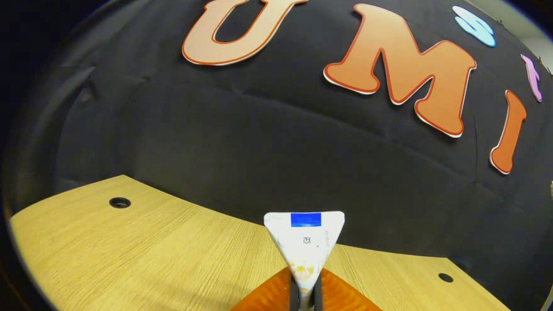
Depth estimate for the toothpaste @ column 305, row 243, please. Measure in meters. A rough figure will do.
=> 0.11
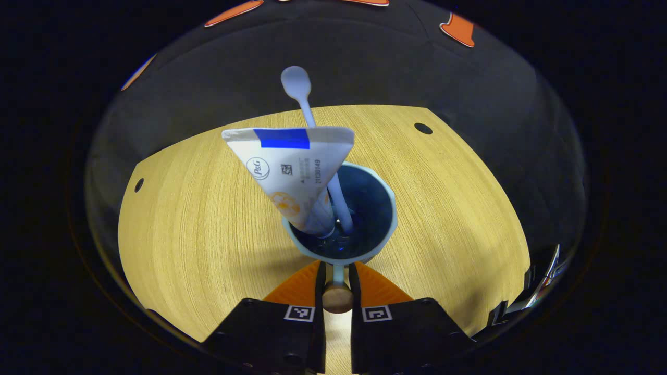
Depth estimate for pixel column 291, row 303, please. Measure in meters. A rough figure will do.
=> 0.07
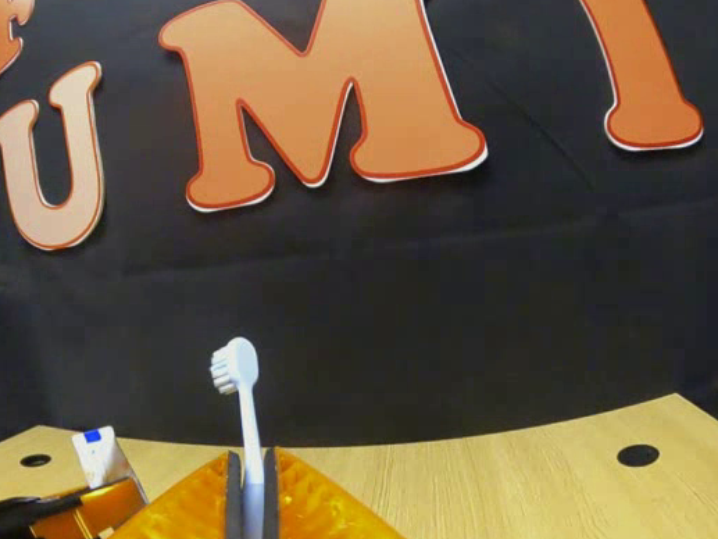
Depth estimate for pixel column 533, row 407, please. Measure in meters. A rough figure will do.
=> 0.48
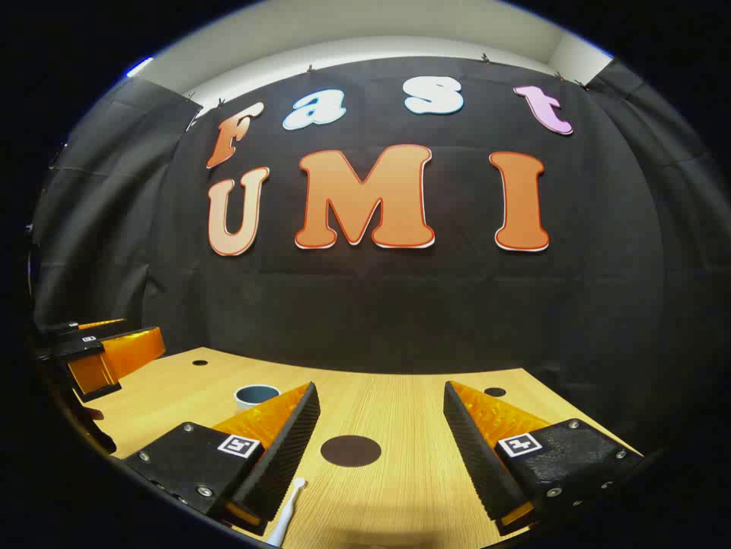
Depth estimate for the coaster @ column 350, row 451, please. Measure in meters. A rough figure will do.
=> 0.25
